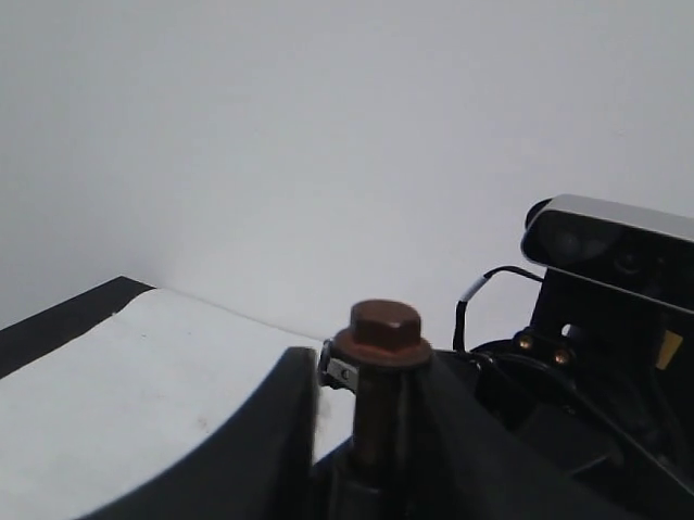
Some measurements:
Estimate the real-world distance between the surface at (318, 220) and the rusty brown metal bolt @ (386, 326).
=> Between the surface at (318, 220) and the rusty brown metal bolt @ (386, 326), the distance is 52cm.
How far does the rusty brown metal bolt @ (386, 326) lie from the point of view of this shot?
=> The z-distance from the camera to the rusty brown metal bolt @ (386, 326) is 10cm.
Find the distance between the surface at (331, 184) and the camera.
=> Measured from the camera, the surface at (331, 184) is 59cm away.
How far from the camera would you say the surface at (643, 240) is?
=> The range from the camera to the surface at (643, 240) is 17cm.
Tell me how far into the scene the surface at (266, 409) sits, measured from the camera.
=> The depth at the surface at (266, 409) is 9cm.
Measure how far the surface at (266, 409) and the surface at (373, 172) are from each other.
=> As the crow flies, the surface at (266, 409) to the surface at (373, 172) is 50cm.
